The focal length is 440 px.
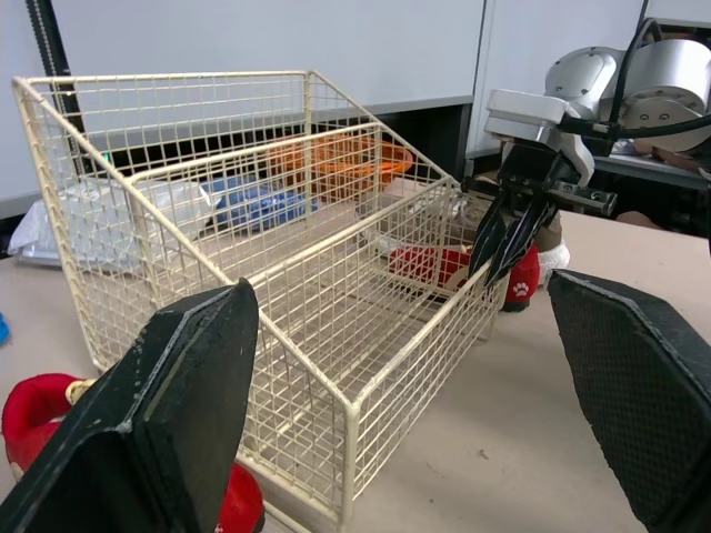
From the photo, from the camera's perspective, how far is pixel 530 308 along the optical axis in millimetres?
457

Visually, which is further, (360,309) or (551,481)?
(360,309)

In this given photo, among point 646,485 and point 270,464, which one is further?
point 270,464

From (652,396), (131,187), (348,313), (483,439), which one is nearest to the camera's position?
(652,396)

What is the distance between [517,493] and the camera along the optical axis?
25.9cm

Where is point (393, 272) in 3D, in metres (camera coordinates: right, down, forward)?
(0.039, 0.008, 0.466)

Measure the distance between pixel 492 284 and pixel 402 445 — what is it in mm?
137

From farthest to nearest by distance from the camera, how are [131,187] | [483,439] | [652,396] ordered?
[483,439] → [131,187] → [652,396]

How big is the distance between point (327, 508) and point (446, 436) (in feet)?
0.330

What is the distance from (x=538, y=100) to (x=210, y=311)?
26.7 cm

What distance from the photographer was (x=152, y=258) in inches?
8.81

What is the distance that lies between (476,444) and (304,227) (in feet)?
1.033

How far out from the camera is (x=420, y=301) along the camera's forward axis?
450 millimetres

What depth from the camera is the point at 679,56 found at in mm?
282

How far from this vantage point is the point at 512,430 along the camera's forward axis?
0.995ft

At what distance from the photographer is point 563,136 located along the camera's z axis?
0.288 m

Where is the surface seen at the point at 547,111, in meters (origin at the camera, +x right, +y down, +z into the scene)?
(0.119, -0.096, 0.270)

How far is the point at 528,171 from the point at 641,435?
0.268 meters

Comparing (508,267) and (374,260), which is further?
(374,260)

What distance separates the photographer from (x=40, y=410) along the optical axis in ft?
0.880

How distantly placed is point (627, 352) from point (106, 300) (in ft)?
0.998

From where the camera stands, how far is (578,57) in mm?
316

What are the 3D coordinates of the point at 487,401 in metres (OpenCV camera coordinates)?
(0.098, 0.104, 0.327)
